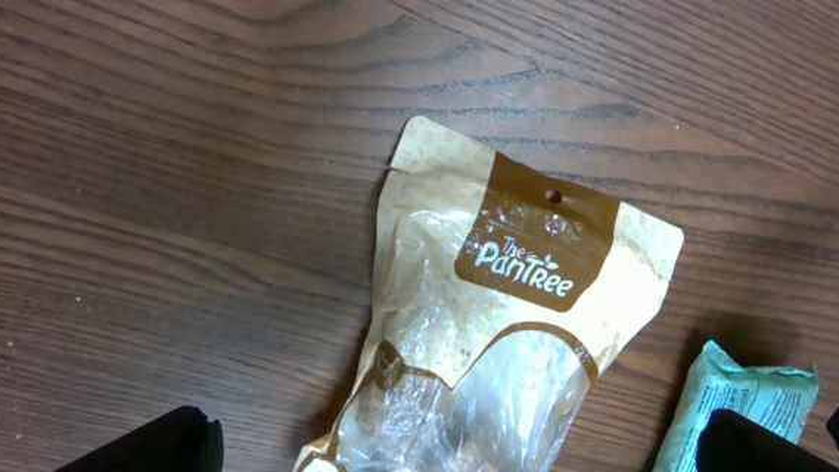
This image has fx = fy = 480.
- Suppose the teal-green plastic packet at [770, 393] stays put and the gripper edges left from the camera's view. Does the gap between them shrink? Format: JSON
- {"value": "no"}
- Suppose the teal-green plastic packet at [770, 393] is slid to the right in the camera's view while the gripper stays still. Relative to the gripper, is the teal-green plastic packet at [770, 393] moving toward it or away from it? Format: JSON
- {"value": "away from it"}
